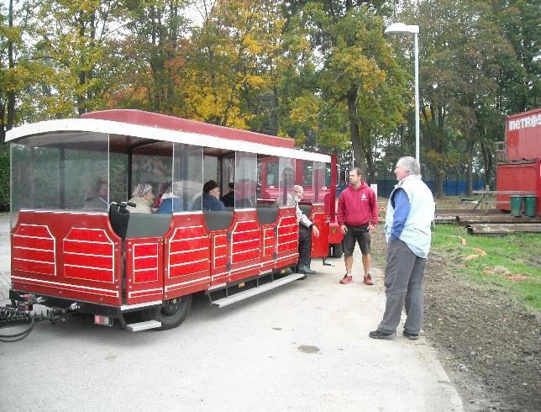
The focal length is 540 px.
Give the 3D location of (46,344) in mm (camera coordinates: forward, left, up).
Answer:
(5652, 2342, -1446)

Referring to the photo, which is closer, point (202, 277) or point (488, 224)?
point (202, 277)

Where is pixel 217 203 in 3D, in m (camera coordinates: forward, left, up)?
(7.25, 0.72, 0.03)

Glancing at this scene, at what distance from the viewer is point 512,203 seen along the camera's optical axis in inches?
739

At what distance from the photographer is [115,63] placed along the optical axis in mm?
21406

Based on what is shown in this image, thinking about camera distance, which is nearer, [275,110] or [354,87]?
[354,87]

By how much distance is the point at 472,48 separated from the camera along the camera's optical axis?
34.3 metres

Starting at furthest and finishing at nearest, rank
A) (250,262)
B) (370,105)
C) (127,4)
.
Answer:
(370,105) → (127,4) → (250,262)

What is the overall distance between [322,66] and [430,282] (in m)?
20.1

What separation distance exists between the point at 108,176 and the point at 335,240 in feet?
20.4

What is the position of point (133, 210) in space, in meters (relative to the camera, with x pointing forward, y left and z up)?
(6.41, 1.62, -0.05)

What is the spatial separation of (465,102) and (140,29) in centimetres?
2380

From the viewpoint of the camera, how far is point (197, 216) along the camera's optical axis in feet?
21.0

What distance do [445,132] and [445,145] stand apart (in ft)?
3.81

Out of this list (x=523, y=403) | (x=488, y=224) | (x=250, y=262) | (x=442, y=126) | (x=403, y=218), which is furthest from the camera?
(x=442, y=126)

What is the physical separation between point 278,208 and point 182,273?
2759 mm

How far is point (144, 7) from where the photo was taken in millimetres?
22266

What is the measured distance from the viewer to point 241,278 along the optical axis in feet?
24.2

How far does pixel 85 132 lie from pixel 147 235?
124cm

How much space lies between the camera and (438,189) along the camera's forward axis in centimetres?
4341

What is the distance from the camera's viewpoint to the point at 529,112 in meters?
20.8

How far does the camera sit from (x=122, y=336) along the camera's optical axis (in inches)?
237

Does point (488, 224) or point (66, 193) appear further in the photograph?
point (488, 224)
